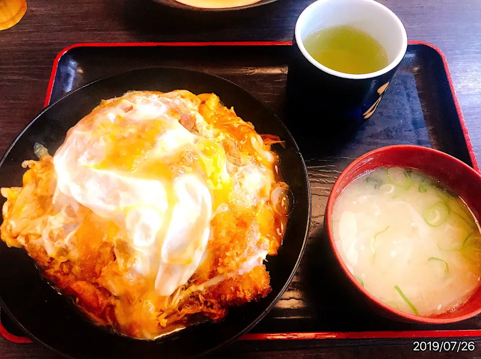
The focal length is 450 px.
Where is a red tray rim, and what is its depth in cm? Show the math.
Pixel: (294, 335)
Endpoints: (56, 65), (480, 331)
Size in pixels = √((480 − 56)² + (331 − 65)²) = 501 px
True size ≈ 32.9 cm
Distance from the camera = focal length × true size / size in pixels = 450 × 32.9 / 501 = 29.6 cm
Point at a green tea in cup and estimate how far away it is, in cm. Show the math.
Pixel: (346, 50)
Endpoints: (303, 40), (389, 61)
Size in pixels = √((389 − 303)² + (61 − 40)²) = 89 px
True size ≈ 6.6 cm
Distance from the camera = focal length × true size / size in pixels = 450 × 6.6 / 89 = 33.4 cm
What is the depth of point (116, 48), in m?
0.400
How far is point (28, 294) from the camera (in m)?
0.285
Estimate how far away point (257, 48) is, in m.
0.397
